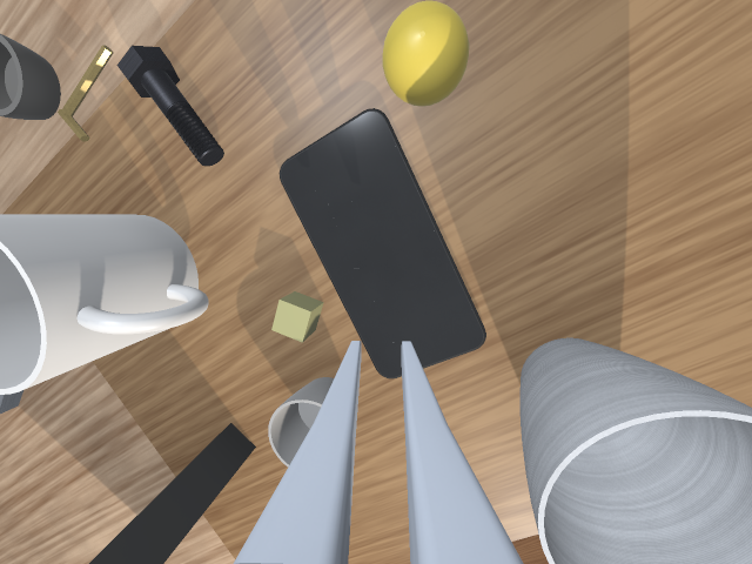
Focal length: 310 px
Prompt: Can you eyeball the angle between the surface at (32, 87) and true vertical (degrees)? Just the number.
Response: 5

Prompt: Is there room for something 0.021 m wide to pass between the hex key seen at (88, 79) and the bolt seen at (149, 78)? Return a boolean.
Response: true

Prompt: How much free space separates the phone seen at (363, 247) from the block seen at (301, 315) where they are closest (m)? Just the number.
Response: 0.014

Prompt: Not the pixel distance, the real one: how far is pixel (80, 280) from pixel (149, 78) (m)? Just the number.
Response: 0.117

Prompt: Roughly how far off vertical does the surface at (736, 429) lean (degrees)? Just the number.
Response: 8

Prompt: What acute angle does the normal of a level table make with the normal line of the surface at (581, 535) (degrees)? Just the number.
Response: 83

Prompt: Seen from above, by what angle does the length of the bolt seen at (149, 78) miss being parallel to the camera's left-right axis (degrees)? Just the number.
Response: 54

